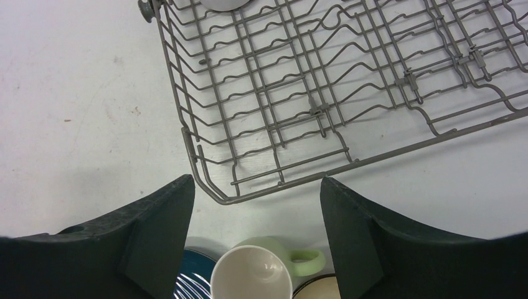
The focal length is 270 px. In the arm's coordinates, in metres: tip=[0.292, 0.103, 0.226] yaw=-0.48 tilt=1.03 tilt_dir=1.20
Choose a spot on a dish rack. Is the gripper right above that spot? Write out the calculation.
Dish rack: pixel (299, 80)
Going straight down, the gripper lands at: (283, 186)
Error right in the image ≈ 0.018 m
Error up in the image ≈ 0.149 m
Image right, in the arm's axes = (cos(yaw), sin(yaw)) = (cos(-0.48), sin(-0.48)) = (0.887, -0.462)
Image up, in the arm's axes = (-sin(yaw), cos(yaw)) = (0.462, 0.887)
Move = error right · image right + error up · image up = 0.018 · (0.887, -0.462) + 0.149 · (0.462, 0.887) = (0.085, 0.124) m
New position = tip + move = (0.292, 0.103) + (0.085, 0.124) = (0.377, 0.227) m
Length of the move = √(0.085² + 0.124²) = 0.150 m
Lined up (within 0.02 m)? 0.150 ≥ 0.02, so no
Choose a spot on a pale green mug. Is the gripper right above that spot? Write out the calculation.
Pale green mug: pixel (253, 274)
Going straight down, the gripper lands at: (283, 186)
Error right in the image ≈ -0.035 m
Error up in the image ≈ -0.097 m
Image right, in the arm's axes = (cos(yaw), sin(yaw)) = (cos(-0.48), sin(-0.48)) = (0.887, -0.462)
Image up, in the arm's axes = (-sin(yaw), cos(yaw)) = (0.462, 0.887)
Move = error right · image right + error up · image up = -0.035 · (0.887, -0.462) + (-0.097) · (0.462, 0.887) = (-0.076, -0.070) m
New position = tip + move = (0.292, 0.103) + (-0.076, -0.070) = (0.216, 0.033) m
Length of the move = √((-0.076)² + (-0.070)²) = 0.103 m
Lined up (within 0.02 m)? 0.103 ≥ 0.02, so no
